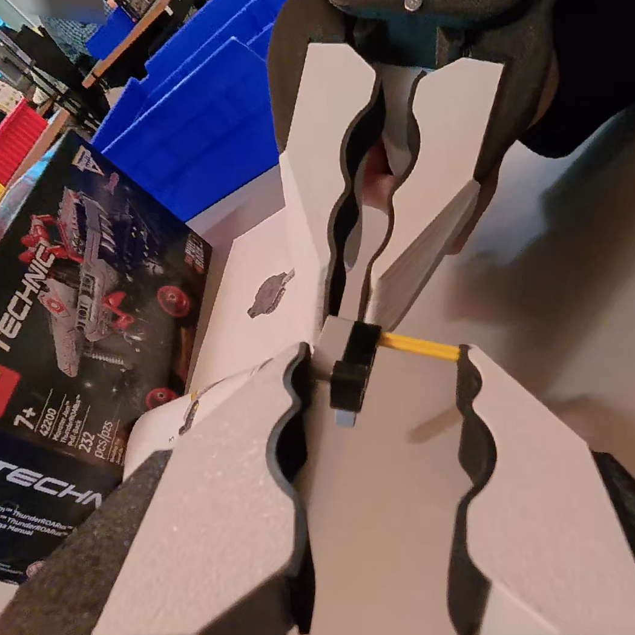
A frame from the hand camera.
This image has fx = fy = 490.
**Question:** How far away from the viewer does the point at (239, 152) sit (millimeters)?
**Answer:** Maybe 522 mm.

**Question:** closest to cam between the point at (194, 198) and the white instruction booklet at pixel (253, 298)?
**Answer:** The white instruction booklet at pixel (253, 298) is closer.

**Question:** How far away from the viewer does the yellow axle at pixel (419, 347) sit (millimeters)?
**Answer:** It's about 139 mm away.

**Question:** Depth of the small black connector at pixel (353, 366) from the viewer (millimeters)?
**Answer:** Approximately 130 mm.

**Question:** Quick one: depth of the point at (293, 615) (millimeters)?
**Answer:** 69 mm, roughly.

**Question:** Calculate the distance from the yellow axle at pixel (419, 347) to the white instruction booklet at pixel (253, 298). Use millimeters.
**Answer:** About 268 mm apart.

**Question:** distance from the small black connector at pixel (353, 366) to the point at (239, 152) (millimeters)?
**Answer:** I'd say 432 mm.

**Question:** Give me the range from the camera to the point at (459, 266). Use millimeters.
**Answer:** Around 266 mm.

